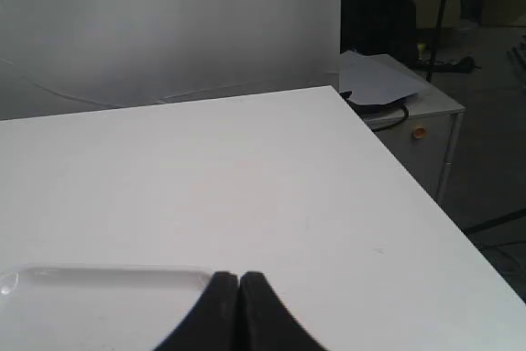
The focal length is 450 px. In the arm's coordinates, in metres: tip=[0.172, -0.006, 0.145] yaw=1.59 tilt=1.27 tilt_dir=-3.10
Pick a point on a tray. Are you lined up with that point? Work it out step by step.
Tray: pixel (77, 330)
Going straight down, the gripper lands: below the image
Error right in the image: about -0.124 m
Error up in the image: about 0.134 m
Image right, in the arm's axes = (cos(yaw), sin(yaw)) = (cos(1.59), sin(1.59)) = (-0.019, 1.000)
Image up, in the arm's axes = (-sin(yaw), cos(yaw)) = (-1.000, -0.019)
Move = error right * image right + error up * image up = -0.124 * (-0.019, 1.000) + 0.134 * (-1.000, -0.019) = (-0.132, -0.127) m
Goal = tip + move = (0.172, -0.006) + (-0.132, -0.127) = (0.040, -0.133) m
Distance to move = sqrt((-0.132)^2 + (-0.127)^2) = 0.183 m
Lined up (within 0.02 m)? 0.183 >= 0.02, so no
